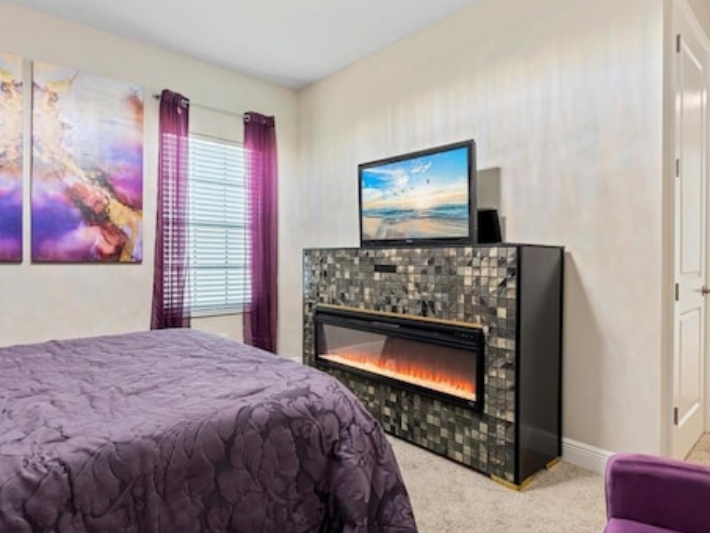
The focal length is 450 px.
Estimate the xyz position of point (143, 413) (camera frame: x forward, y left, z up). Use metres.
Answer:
(1.38, 0.62, -0.43)

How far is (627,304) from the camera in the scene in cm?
228

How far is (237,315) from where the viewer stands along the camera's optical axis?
4.17 meters

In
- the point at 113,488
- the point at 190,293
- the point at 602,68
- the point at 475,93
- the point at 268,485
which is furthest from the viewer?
the point at 190,293

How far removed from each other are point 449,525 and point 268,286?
2780mm

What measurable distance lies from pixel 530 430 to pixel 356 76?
3138mm

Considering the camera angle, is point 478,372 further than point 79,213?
No

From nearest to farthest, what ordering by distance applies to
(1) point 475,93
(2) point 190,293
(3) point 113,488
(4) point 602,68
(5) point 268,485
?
(3) point 113,488, (5) point 268,485, (4) point 602,68, (1) point 475,93, (2) point 190,293

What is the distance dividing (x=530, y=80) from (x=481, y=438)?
2082 millimetres

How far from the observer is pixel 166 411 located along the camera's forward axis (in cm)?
138

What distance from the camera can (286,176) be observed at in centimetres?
454

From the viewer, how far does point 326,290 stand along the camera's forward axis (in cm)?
346

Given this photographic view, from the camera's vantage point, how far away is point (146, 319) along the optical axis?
12.0 ft

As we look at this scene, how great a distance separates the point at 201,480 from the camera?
1.25m

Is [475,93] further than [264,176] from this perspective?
No

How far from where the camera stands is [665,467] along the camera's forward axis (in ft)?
4.07

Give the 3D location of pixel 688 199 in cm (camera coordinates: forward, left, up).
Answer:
(248, -190, 38)

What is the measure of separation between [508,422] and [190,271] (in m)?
2.79

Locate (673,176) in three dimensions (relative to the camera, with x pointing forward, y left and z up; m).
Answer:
(2.22, -1.62, 0.46)

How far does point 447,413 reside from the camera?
2.58 metres

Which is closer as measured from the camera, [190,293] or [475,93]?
[475,93]

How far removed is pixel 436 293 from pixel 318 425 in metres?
1.34

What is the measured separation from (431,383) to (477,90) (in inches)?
75.5
